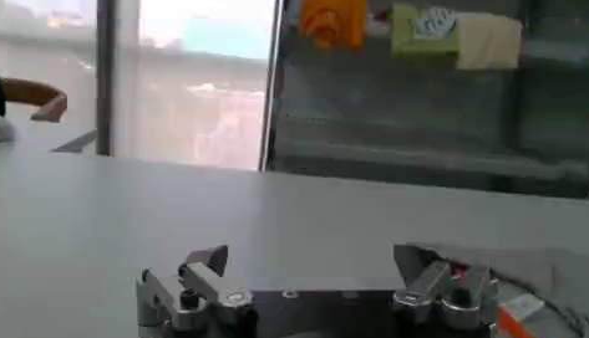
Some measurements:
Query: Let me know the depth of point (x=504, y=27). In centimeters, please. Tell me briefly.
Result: From the viewpoint of this photo, point (x=504, y=27) is 116.7 cm away.
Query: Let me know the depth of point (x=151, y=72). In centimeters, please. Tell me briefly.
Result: From the viewpoint of this photo, point (x=151, y=72) is 171.1 cm away.
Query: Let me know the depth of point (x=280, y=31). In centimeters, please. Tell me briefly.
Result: From the viewpoint of this photo, point (x=280, y=31) is 102.4 cm away.
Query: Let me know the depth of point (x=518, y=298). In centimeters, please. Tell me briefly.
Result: From the viewpoint of this photo, point (x=518, y=298) is 36.7 cm away.
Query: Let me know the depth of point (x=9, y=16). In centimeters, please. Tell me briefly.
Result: From the viewpoint of this photo, point (x=9, y=16) is 163.4 cm away.
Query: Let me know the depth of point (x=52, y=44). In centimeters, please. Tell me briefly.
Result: From the viewpoint of this photo, point (x=52, y=44) is 167.3 cm away.
